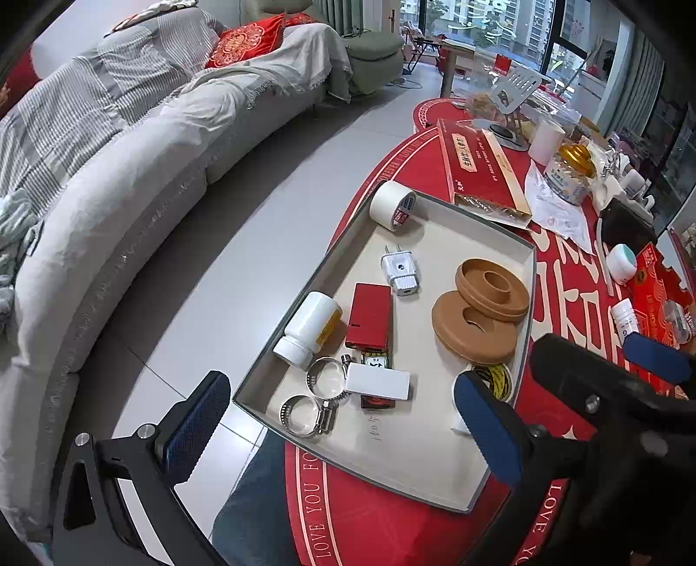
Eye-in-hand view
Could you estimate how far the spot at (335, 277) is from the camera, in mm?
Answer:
267 mm.
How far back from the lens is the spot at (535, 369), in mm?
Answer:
76 mm.
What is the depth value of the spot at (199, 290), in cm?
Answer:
78.3 cm.
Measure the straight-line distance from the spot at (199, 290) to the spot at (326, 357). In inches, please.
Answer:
28.3 in.
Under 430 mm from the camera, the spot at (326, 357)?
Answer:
Yes.
